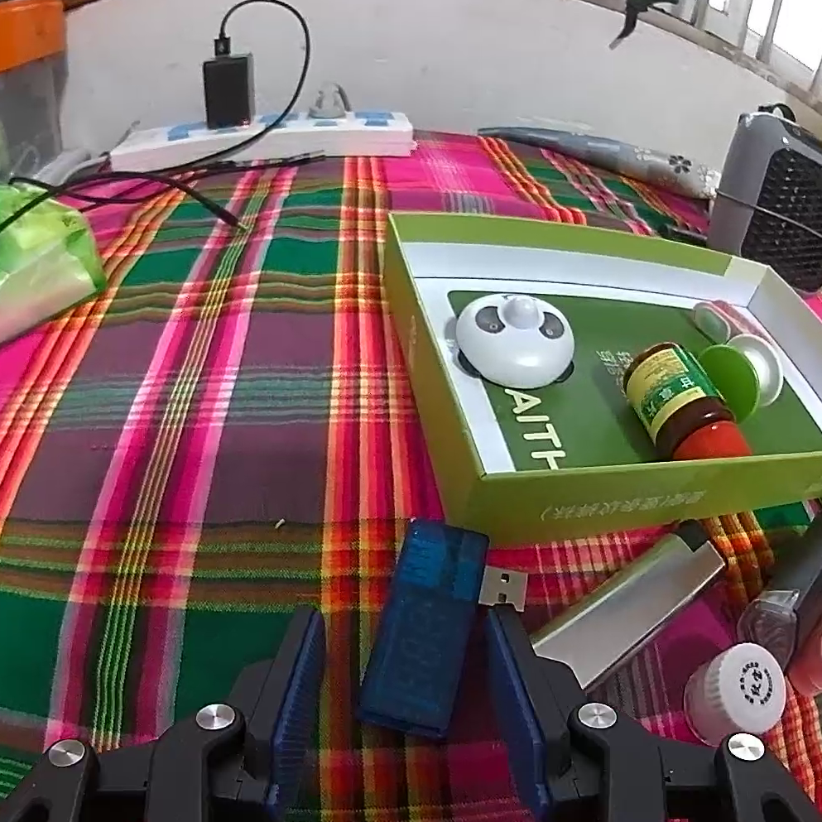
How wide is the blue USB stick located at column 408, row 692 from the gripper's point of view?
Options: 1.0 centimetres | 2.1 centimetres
2.1 centimetres
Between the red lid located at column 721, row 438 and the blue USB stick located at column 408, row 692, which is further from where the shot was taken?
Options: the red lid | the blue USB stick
the red lid
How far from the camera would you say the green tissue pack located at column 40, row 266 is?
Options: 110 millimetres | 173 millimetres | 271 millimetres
173 millimetres
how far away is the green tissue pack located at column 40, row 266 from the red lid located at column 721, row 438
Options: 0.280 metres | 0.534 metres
0.280 metres
